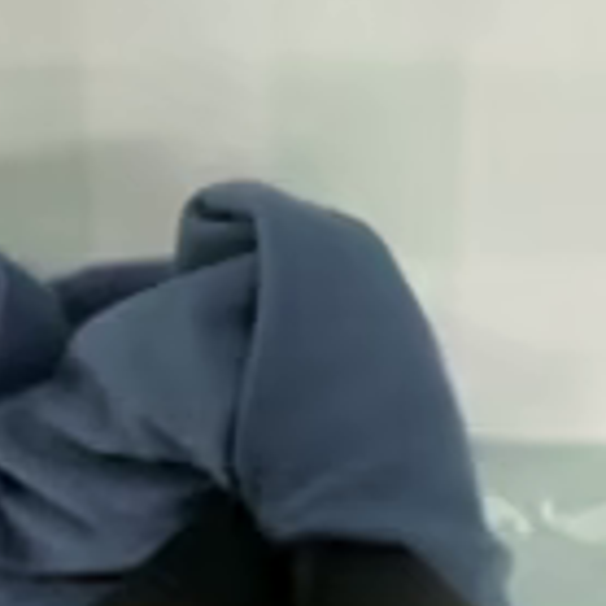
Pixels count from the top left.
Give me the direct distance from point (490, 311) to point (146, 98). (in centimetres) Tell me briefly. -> I get 9.3 centimetres.
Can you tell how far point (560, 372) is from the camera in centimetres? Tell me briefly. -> Close to 23.8 centimetres.
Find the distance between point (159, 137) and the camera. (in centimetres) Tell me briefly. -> About 22.5 centimetres.
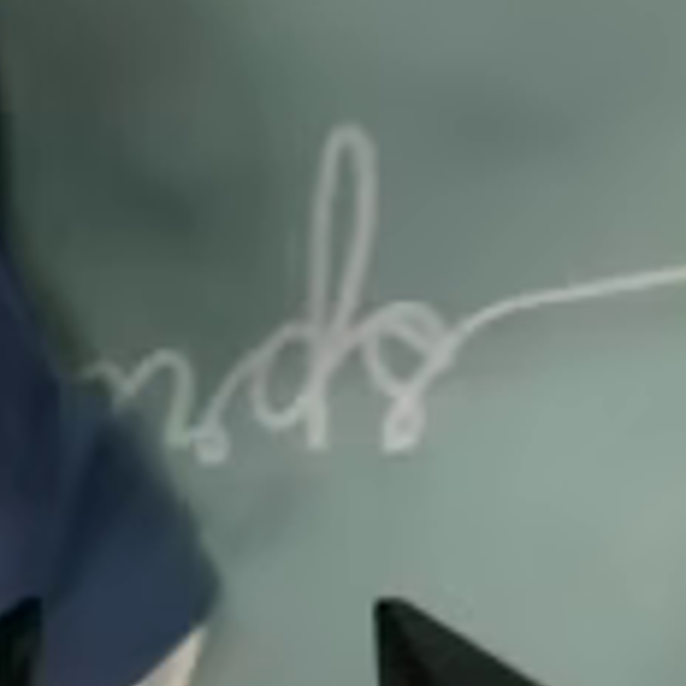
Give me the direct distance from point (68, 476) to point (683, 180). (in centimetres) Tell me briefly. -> I get 11.1 centimetres.
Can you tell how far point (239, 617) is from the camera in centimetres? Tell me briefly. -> Close to 23.3 centimetres.
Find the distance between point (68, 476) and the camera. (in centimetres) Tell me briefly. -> About 23.0 centimetres.
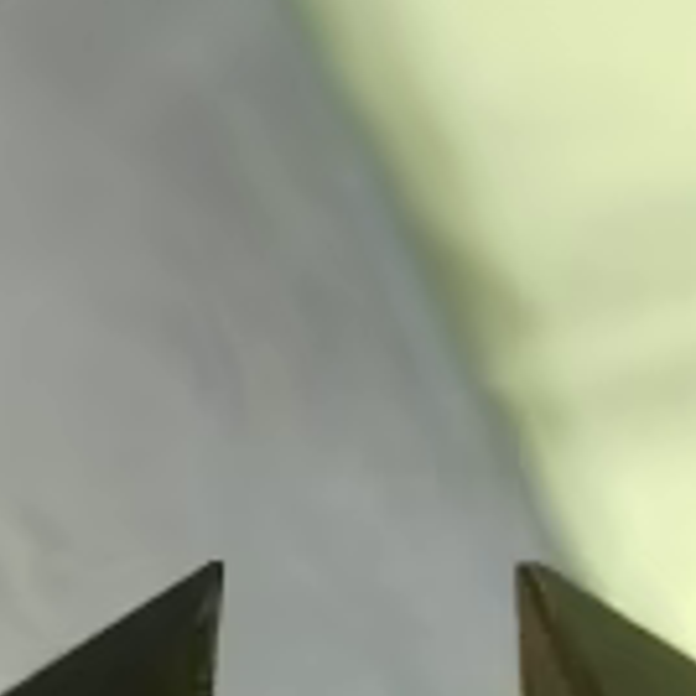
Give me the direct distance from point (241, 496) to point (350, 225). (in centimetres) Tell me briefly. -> I get 7.1 centimetres.
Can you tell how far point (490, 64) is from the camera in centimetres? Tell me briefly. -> Close to 19.2 centimetres.
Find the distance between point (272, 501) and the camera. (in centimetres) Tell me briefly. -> About 25.2 centimetres.
